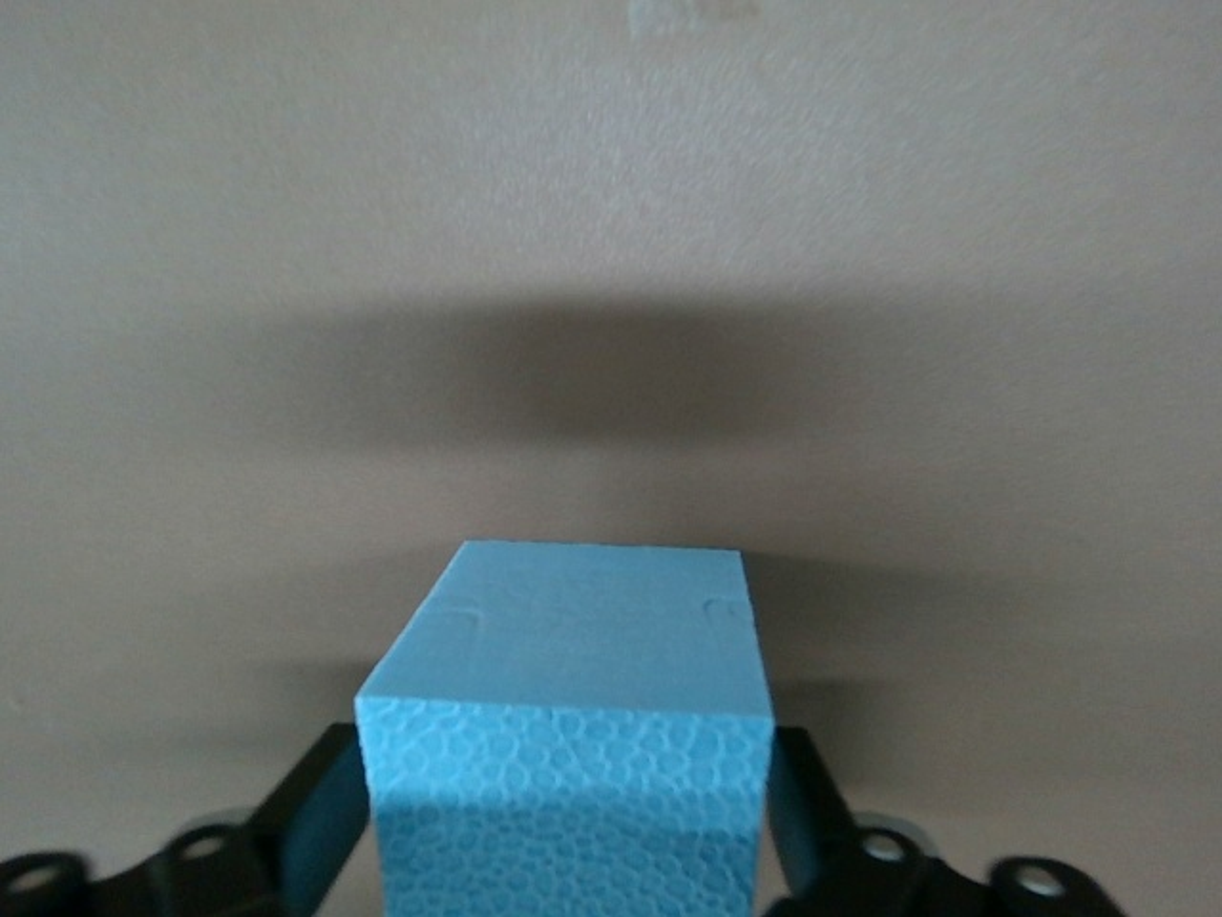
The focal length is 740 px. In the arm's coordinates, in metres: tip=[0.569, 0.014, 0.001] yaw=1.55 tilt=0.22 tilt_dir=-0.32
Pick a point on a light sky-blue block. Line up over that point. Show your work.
Light sky-blue block: pixel (566, 738)
Going straight down, the gripper lands at: (576, 716)
Offset right in the image ~ 0.006 m
Offset up in the image ~ 0.038 m (measured parallel to the ground, though from here the point appears below the landing spot)
Image right, in the arm's axes = (cos(yaw), sin(yaw)) = (cos(1.55), sin(1.55)) = (0.021, 1.000)
Image up, in the arm's axes = (-sin(yaw), cos(yaw)) = (-1.000, 0.021)
Move = offset right * image right + offset up * image up = 0.006 * (0.021, 1.000) + 0.038 * (-1.000, 0.021) = (-0.038, 0.007) m
Target = tip + move = (0.569, 0.014) + (-0.038, 0.007) = (0.531, 0.021) m
Distance to move = sqrt((-0.038)**2 + 0.007**2) = 0.039 m
Lined up before the move (within 0.02 m)? 0.039 >= 0.02, so no
